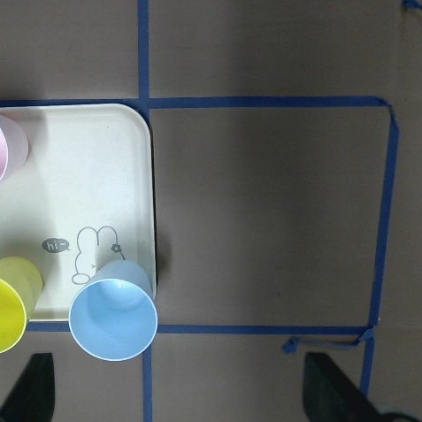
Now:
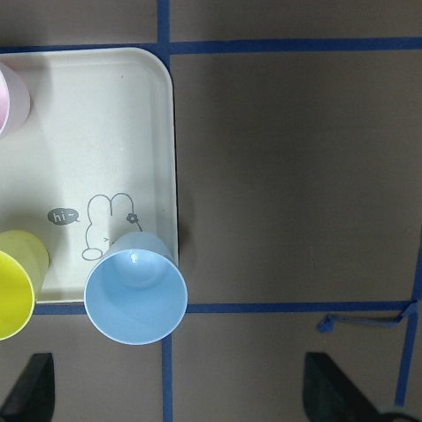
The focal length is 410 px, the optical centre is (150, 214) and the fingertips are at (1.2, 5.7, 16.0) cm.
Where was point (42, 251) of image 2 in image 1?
[36, 276]
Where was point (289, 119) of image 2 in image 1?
[254, 165]
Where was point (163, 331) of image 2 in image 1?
[137, 349]
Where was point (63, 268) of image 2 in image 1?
[55, 290]
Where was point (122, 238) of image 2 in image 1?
[107, 265]
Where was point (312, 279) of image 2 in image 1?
[277, 304]
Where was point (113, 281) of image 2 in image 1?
[97, 304]
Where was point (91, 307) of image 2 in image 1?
[75, 327]
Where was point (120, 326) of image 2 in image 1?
[100, 344]
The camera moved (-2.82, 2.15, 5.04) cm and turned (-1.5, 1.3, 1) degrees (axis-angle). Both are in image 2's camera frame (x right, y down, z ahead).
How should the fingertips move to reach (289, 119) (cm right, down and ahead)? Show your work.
Match in image 1: (254, 165)
Lens distortion: small
With the camera's turn undone = (254, 165) rotated by (1.5, -1.3, -1) degrees = (244, 153)
Disparity in x = 244 - 289 = -45 px
Pixels from centre = 244 - 150 = 94 px
Depth = (focal length * move right - pixels from centre * move ahead) / disparity = (410 * (-2.82) - 94 * 5.04) / (-45) = (-1156.2 - 473.76) / (-45) = -1629.96 / (-45) = 36.2 cm
Right of the camera = (x - centre x) * depth / focal length = (289 - 150) * 36.2 / 410 = 12.3 cm
Down from the camera = (y - centre y) * depth / focal length = (119 - 214) * 36.2 / 410 = -8.4 cm
From the fingertips = (right, down, depth) - fingertips = (12.3, -8.4, 36.2) - (1.2, 5.7, 16.0) = (11.1, -14.1, 20.2) cm
Is that point where the fingertips would close? no
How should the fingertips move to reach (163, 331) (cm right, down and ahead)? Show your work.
Match in image 1: (137, 349)
Lens distortion: small
With the camera's turn undone = (137, 349) rotated by (1.5, -1.3, -1) degrees = (130, 338)
Disparity in x = 130 - 163 = -33 px
Pixels from centre = 130 - 150 = -20 px
Depth = (focal length * move right - pixels from centre * move ahead) / disparity = (410 * (-2.82) - (-20) * 5.04) / (-33) = (-1156.2 - (-100.8)) / (-33) = -1055.4 / (-33) = 32.0 cm
Right of the camera = (x - centre x) * depth / focal length = (163 - 150) * 32.0 / 410 = 1.0 cm
Down from the camera = (y - centre y) * depth / focal length = (331 - 214) * 32.0 / 410 = 9.1 cm
From the fingertips = (right, down, depth) - fingertips = (1.0, 9.1, 32.0) - (1.2, 5.7, 16.0) = (-0.2, 3.4, 16.0) cm
Is that point where the fingertips would close? no
